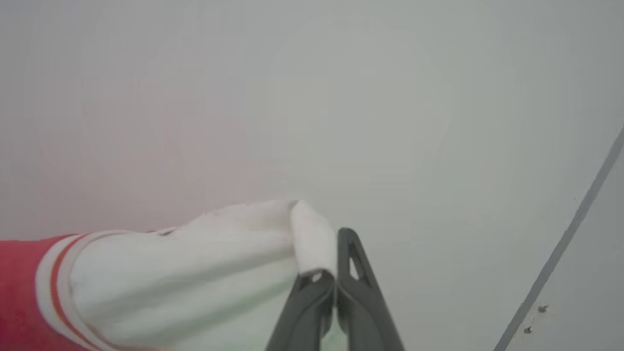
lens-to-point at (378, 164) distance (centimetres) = 32
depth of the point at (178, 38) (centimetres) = 29
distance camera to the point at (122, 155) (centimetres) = 29
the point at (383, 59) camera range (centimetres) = 31
